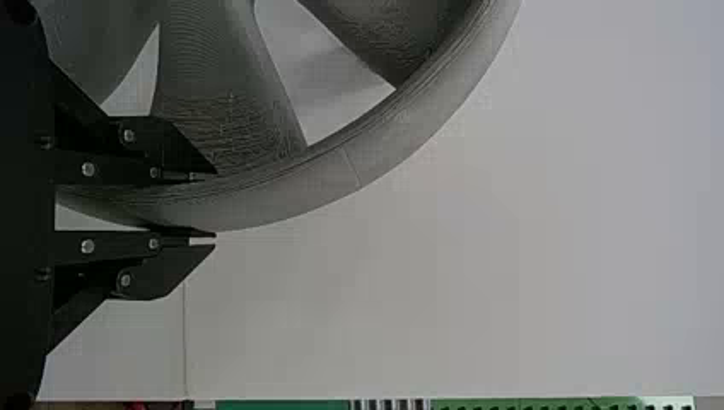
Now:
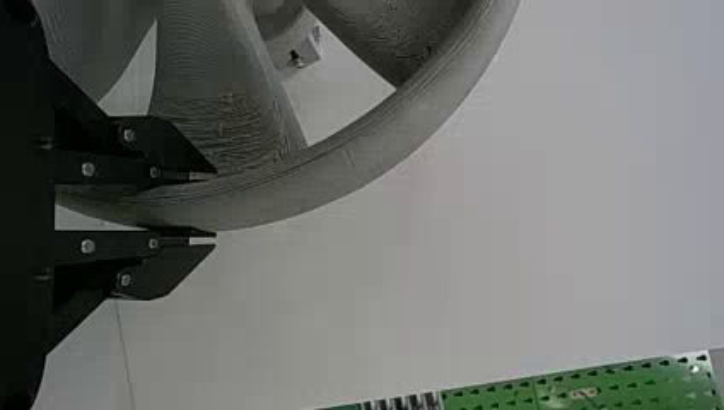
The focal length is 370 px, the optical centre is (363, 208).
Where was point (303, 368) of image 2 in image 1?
[356, 358]
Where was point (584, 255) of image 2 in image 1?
[638, 291]
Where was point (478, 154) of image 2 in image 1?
[552, 183]
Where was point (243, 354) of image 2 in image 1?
[300, 337]
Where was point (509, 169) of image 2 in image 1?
[579, 202]
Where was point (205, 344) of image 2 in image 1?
[265, 322]
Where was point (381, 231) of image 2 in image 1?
[451, 240]
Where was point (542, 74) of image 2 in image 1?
[621, 118]
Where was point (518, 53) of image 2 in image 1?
[601, 96]
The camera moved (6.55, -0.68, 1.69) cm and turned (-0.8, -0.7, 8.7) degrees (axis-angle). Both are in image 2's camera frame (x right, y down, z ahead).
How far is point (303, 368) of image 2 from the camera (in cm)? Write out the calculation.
Match in image 1: (356, 358)
Lens distortion: small
Without the rotation = (356, 358) rotated by (0.8, 0.7, -8.7) degrees = (383, 351)
Shift in x = 383 - 303 = 80 px
Pixels from centre = 383 - 363 = 20 px
Depth = (focal length × move right - pixels from centre × move ahead) / shift = (370 × 6.55 - 20 × 1.69) / 80 = (2423.5 - 33.8) / 80 = 2389.7 / 80 = 29.9 cm
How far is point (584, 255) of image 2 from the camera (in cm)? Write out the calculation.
Match in image 1: (638, 291)
Lens distortion: small
Without the rotation = (638, 291) rotated by (0.8, 0.7, -8.7) degrees = (654, 243)
Shift in x = 654 - 584 = 70 px
Pixels from centre = 654 - 363 = 291 px
Depth = (focal length × move right - pixels from centre × move ahead) / shift = (370 × 6.55 - 291 × 1.69) / 70 = (2423.5 - 491.79) / 70 = 1931.71 / 70 = 27.6 cm
